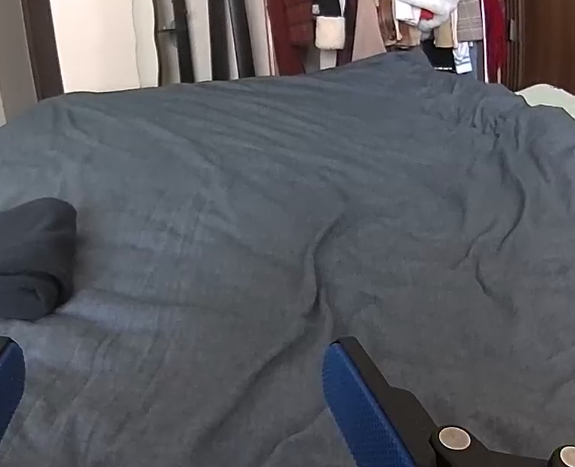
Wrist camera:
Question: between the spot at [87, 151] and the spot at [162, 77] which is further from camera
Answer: the spot at [162, 77]

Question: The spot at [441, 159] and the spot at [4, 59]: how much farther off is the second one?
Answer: 201.4 centimetres

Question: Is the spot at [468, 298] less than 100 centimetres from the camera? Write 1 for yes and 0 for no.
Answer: 1

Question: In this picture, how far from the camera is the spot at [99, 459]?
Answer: 27.6 centimetres

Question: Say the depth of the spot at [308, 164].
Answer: 81.9 centimetres

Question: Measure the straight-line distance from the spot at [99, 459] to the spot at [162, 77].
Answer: 188.0 centimetres

